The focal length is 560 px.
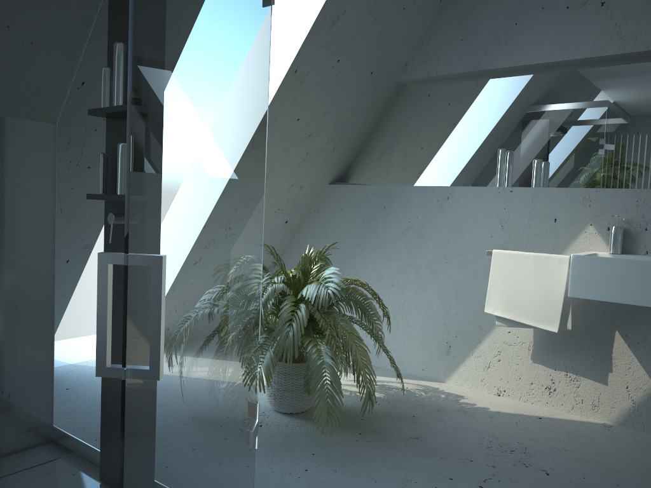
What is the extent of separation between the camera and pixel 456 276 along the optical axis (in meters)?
3.46

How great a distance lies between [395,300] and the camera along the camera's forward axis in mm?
3727

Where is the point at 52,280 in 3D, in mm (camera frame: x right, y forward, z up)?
(-1170, 2415, -157)

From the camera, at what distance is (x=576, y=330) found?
3.04 meters

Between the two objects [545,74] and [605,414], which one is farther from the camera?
[545,74]

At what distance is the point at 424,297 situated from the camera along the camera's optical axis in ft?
11.8

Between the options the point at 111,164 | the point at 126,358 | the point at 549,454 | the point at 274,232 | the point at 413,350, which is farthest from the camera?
the point at 274,232

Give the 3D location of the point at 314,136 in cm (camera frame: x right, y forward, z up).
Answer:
(-7, 356, 68)

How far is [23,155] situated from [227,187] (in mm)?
1543

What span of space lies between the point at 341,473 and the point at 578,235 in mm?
1786

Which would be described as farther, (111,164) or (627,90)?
(627,90)

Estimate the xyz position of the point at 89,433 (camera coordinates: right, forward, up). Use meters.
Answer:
(-0.95, 2.28, -0.76)

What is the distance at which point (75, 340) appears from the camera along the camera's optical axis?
2326 millimetres

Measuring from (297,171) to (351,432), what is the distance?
5.70ft

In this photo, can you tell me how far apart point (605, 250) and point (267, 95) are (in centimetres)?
215

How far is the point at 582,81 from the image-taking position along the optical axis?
3.10m

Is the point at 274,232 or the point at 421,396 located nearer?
the point at 421,396

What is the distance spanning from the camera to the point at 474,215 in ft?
11.1

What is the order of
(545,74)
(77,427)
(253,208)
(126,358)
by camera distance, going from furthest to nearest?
(545,74)
(77,427)
(253,208)
(126,358)

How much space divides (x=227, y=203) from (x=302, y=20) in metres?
2.10

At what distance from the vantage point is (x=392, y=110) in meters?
3.84

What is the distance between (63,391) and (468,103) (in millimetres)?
2739

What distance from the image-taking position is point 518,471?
2.35 metres
